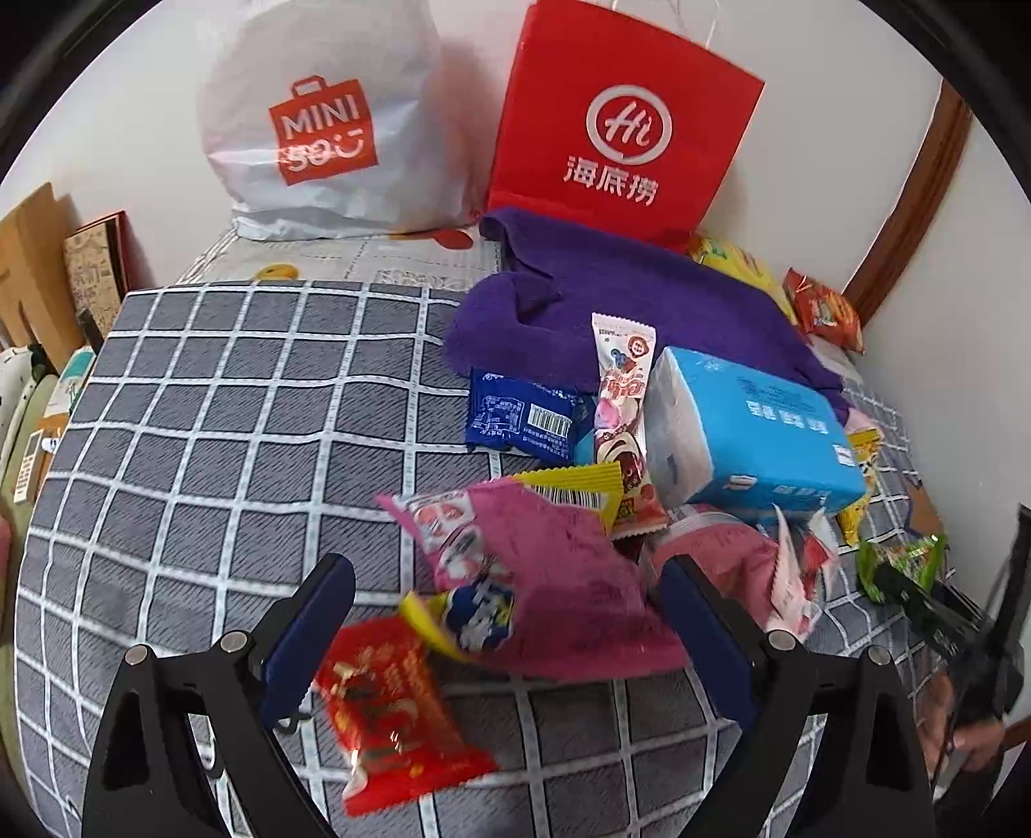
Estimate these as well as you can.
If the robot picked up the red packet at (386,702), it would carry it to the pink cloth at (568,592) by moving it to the right in the frame.
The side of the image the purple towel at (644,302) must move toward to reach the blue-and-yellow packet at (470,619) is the left.
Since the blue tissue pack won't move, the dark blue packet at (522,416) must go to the right in the image to meet it.
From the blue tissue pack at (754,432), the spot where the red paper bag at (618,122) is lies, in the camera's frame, 23 mm to the left, 292 mm up and 90 mm forward.
